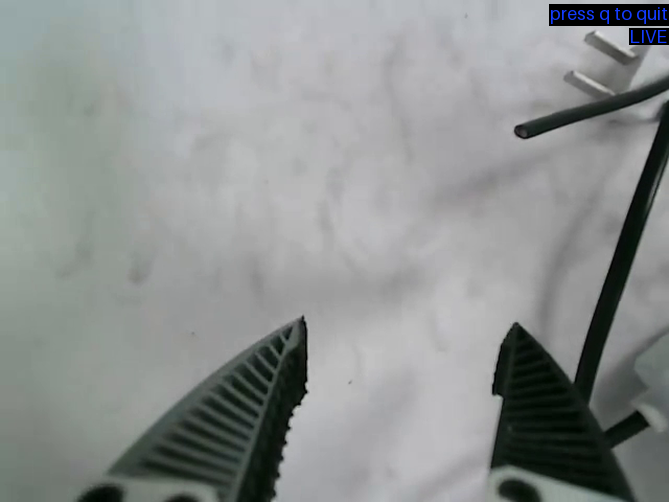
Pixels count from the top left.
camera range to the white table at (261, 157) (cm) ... 14.6
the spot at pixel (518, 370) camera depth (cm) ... 9.9
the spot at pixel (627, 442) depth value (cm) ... 14.1
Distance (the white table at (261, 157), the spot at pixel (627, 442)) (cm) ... 13.9
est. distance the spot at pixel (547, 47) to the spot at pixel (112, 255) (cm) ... 14.5
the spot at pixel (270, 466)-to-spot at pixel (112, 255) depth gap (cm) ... 6.6
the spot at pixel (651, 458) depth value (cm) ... 14.1
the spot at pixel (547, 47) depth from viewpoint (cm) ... 13.5
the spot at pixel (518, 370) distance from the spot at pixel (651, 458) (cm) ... 8.0
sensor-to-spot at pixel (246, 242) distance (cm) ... 14.8
